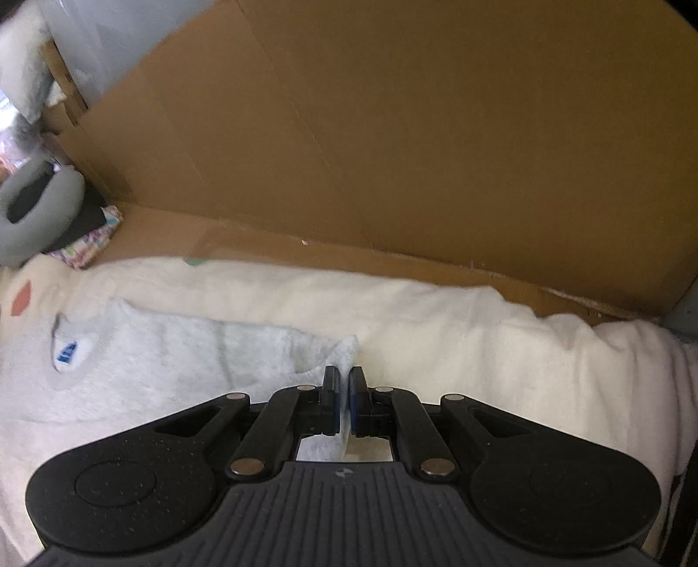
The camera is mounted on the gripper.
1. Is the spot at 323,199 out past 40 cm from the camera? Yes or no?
no
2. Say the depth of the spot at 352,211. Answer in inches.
Approximately 9.2 in.
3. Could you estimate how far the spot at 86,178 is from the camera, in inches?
19.3 in.
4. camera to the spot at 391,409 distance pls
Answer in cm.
9.3 cm.
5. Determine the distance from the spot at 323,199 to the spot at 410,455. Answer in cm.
That's roughly 21.1 cm.
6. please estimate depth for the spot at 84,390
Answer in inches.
Roughly 8.6 in.
